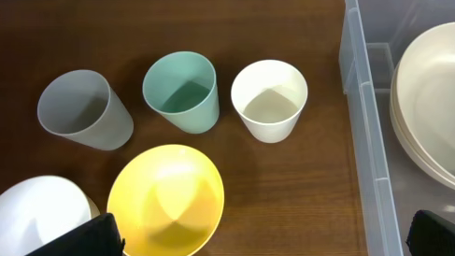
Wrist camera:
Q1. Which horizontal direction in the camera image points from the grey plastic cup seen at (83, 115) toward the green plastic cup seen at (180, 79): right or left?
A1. right

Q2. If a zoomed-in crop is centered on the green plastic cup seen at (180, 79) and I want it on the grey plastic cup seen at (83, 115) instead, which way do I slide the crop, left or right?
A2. left

